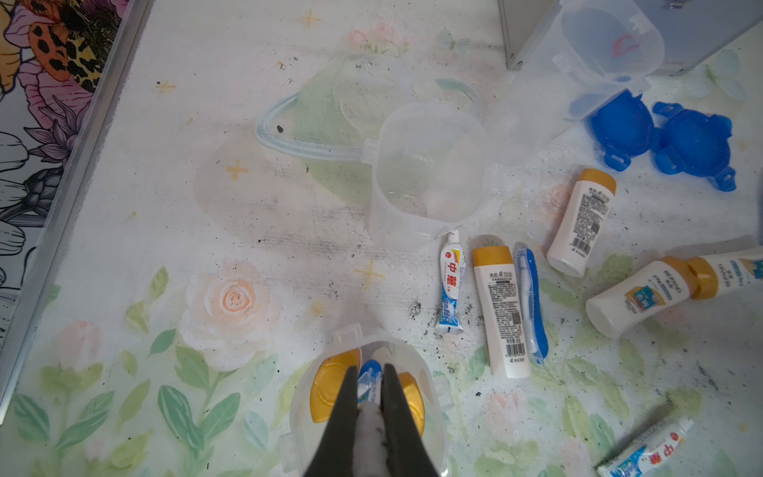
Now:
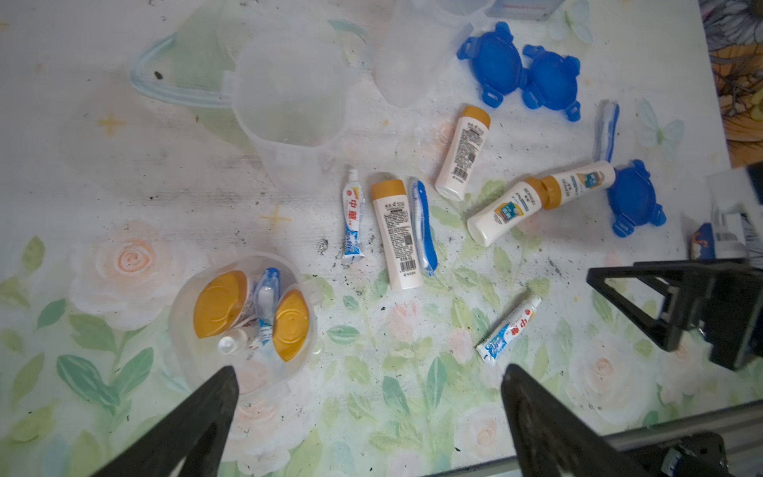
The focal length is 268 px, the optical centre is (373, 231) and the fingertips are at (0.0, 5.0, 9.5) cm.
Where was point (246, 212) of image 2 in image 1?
[341, 263]
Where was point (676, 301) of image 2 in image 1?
out of view
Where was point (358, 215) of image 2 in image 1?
[457, 281]
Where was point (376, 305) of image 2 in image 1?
[470, 388]
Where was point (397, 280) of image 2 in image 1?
[501, 365]
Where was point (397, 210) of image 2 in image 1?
[504, 281]
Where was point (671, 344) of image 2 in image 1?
out of view
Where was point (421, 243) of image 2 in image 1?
[529, 322]
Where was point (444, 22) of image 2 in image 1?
[584, 82]
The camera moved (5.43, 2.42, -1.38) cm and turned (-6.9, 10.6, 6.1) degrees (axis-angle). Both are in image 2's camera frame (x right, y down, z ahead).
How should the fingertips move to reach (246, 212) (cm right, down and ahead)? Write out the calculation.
In image 1: (341, 263)
Lens distortion: small
Without the rotation = (341, 263) rotated by (6.9, -10.6, -6.1) degrees = (292, 237)
Parallax in x = 292 - 246 = 46 px
Pixels from centre = 292 - 373 = -81 px
Depth = (focal length × move right - pixels from centre × move ahead) / parallax = (268 × 5.43 - (-81) × (-1.38)) / 46 = (1455.24 - 111.78) / 46 = 1343.46 / 46 = 29.2 cm
Right of the camera = (x - centre x) × depth / focal length = (246 - 373) × 29.2 / 268 = -13.8 cm
Down from the camera = (y - centre y) × depth / focal length = (212 - 231) × 29.2 / 268 = -2.1 cm
From the fingertips = (right, down, depth) - fingertips = (-13.8, -2.1, 29.2) - (0.0, 5.0, 9.5) = (-13.8, -7.1, 19.7) cm
Between the fingers? no
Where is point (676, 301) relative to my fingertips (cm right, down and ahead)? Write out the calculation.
In image 1: out of view, so can't triangulate
Depth by eye ≈ 20.3 cm
Right of the camera ≈ 23.1 cm
Down from the camera ≈ 5.0 cm
From the fingertips = (right, down, depth) - fingertips = (23.1, 5.0, 20.3) - (0.0, 5.0, 9.5) = (23.1, 0.0, 10.8) cm
Between the fingers? no
